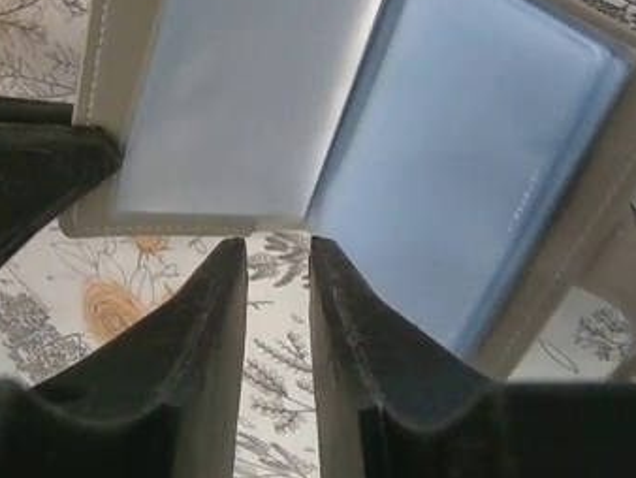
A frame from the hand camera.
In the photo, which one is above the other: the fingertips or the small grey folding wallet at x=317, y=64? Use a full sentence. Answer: In the photo, the small grey folding wallet at x=317, y=64 is above the fingertips.
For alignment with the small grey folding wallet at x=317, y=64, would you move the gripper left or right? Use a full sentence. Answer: Aligning the TCP with the small grey folding wallet at x=317, y=64 requires a shift to the right.
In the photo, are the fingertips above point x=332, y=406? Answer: Yes.
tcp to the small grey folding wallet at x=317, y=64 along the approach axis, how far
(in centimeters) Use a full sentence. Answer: The forward distance from the fingertips along the gripper's axis to the small grey folding wallet at x=317, y=64 is 6.4 centimeters.
